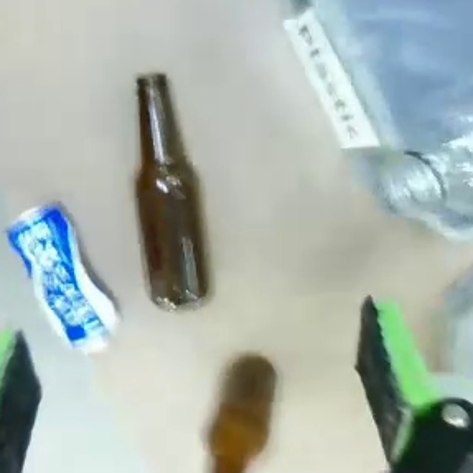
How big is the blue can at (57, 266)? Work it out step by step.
True size: about 13.6 cm
Opposite edges: (28, 211), (100, 348)
Apparent size = sqrt((100 - 28)^2 + (348 - 211)^2) = 155 px
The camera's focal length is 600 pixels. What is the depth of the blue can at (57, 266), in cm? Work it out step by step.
Distance from the camera = focal length * true size / apparent size = 600 * 13.6 / 155 = 52.6 cm
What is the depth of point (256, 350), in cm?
52.2
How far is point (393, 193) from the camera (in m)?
0.346
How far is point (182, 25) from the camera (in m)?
0.491
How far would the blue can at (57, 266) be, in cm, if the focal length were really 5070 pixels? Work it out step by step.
Distance from the camera = focal length * true size / apparent size = 5070 * 13.6 / 155 = 444.9 cm
